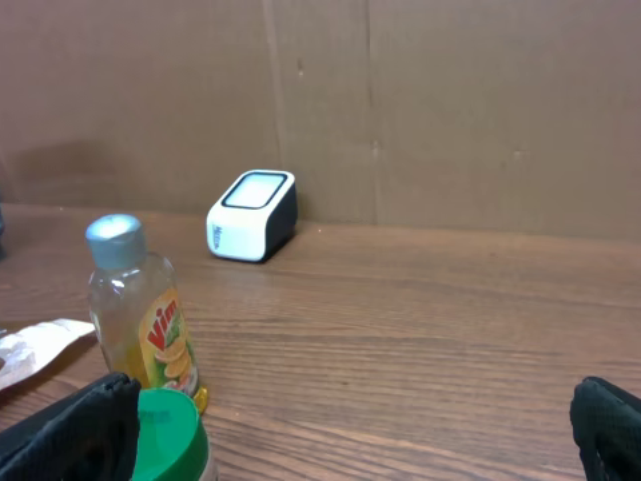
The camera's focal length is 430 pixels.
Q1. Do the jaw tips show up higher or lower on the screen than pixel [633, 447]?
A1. higher

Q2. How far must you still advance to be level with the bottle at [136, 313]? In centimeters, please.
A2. approx. 15.7cm

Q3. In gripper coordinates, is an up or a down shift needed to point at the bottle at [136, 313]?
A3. down

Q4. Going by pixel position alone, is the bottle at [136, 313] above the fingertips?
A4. yes

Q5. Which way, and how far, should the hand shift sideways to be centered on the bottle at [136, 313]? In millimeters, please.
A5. left by 147mm

